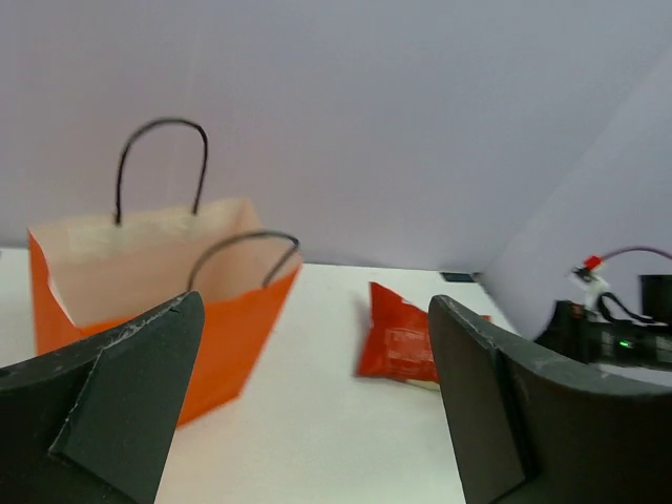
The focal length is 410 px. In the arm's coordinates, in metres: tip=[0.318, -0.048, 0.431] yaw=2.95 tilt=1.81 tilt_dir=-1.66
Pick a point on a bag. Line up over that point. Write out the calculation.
Bag: pixel (101, 270)
Going straight down, the gripper lands: below the image
Gap right in the image ≈ -0.145 m
Gap up in the image ≈ 0.192 m
Image right, in the arm's axes = (cos(yaw), sin(yaw)) = (cos(2.95), sin(2.95)) = (-0.982, 0.190)
Image up, in the arm's axes = (-sin(yaw), cos(yaw)) = (-0.190, -0.982)
Move = gap right × image right + gap up × image up = -0.145 × (-0.982, 0.190) + 0.192 × (-0.190, -0.982) = (0.106, -0.216) m
Target = tip + move = (0.318, -0.048) + (0.106, -0.216) = (0.424, -0.264) m
Length of the move = √(0.106² + (-0.216)²) = 0.241 m
Lined up before the move (within 0.02 m)? 0.241 ≥ 0.02, so no
